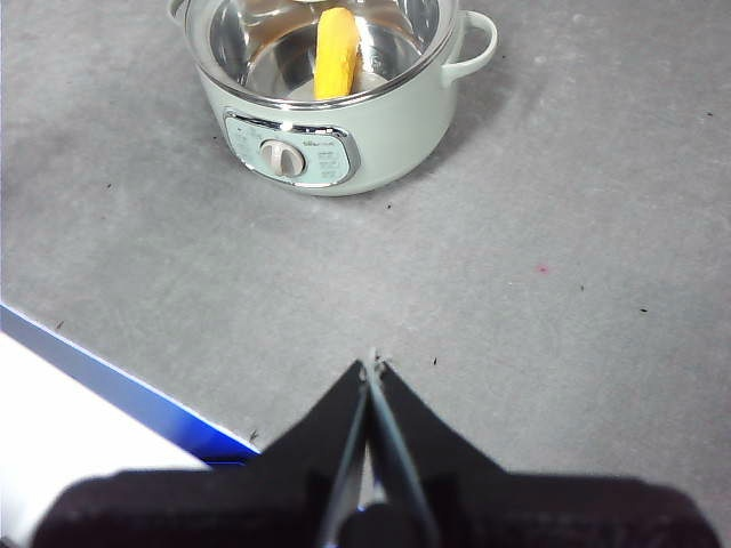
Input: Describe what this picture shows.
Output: A dark gripper points down at a grey surface, with a pale green electric pot holding a yellow object near the top and a white item with a blue edge at the lower left.
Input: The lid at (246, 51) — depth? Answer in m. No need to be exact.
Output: Roughly 0.52 m
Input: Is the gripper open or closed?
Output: It looks closed.
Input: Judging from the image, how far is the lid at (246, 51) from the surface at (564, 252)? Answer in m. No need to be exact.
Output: Roughly 0.37 m
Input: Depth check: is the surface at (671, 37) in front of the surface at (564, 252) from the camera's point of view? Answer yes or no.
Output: No
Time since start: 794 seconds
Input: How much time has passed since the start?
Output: 794 seconds have passed since the start.
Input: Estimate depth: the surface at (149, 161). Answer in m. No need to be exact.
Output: Roughly 0.55 m
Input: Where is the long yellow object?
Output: It is inside the pale green pot.
